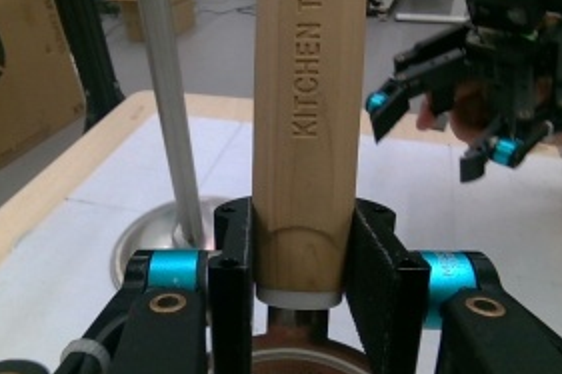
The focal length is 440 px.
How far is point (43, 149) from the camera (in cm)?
177.0
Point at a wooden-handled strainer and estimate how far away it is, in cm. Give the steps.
Position in the image: (305, 125)
Edge pixels: (255, 140), (357, 142)
Apparent span = sqrt((357 - 255)**2 + (142 - 140)**2) = 102 px
Physical span ~ 2.0 cm
Distance from the camera = focal length * physical span / apparent span = 440 * 2.0 / 102 = 8.6 cm
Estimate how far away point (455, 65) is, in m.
0.30
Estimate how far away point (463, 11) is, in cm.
289.8
